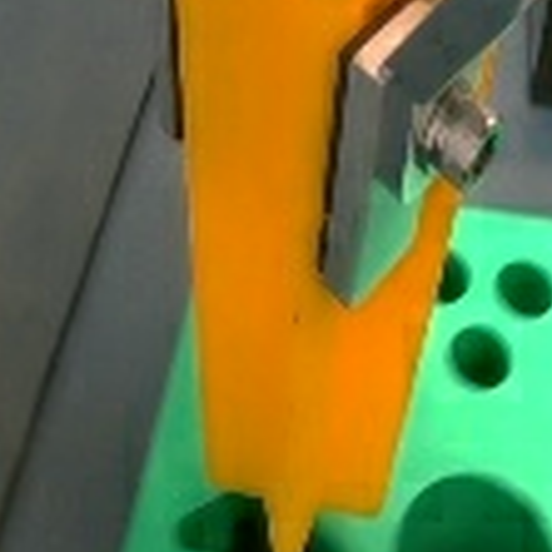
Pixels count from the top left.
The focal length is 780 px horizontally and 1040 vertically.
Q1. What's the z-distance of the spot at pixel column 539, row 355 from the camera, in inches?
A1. From the lens, the spot at pixel column 539, row 355 is about 11.2 in away.

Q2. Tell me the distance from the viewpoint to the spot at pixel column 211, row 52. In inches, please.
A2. Relative to the camera, the spot at pixel column 211, row 52 sits at a depth of 5.6 in.

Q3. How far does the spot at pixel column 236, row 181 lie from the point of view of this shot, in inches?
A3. Looking through the camera, the spot at pixel column 236, row 181 is about 6.1 in away.

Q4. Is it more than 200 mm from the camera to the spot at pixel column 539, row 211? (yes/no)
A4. yes

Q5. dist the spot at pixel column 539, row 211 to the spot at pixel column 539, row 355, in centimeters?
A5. From the spot at pixel column 539, row 211 to the spot at pixel column 539, row 355 it is 11.9 cm.

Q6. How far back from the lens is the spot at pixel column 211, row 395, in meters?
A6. The spot at pixel column 211, row 395 has a depth from the camera of 0.192 m.

